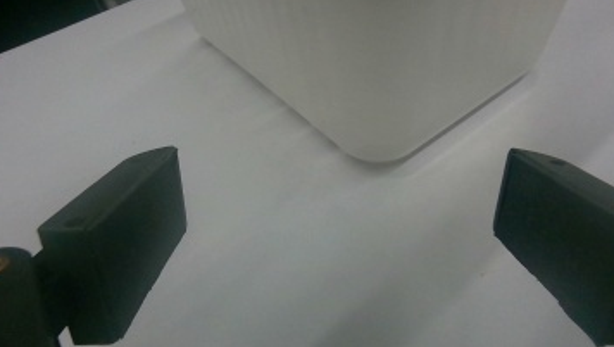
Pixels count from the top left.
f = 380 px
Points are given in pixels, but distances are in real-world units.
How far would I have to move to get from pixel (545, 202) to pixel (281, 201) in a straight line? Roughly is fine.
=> 5 in
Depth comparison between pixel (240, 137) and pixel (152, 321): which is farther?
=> pixel (240, 137)
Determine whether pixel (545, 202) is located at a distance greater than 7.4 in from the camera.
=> no
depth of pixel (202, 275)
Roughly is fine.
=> 6 in
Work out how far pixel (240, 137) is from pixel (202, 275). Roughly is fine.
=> 3 in
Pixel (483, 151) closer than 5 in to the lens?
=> no
